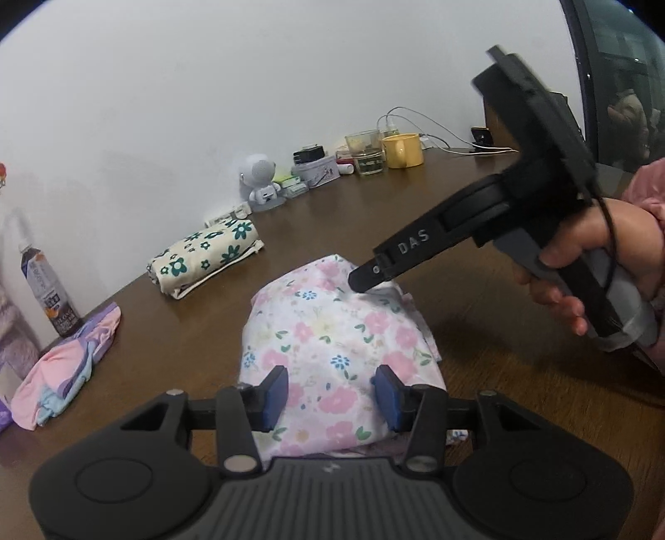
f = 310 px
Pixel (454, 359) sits 20.9 cm from the camera.
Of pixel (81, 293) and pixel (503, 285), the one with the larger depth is pixel (81, 293).
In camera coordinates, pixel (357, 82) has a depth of 79.3 cm.
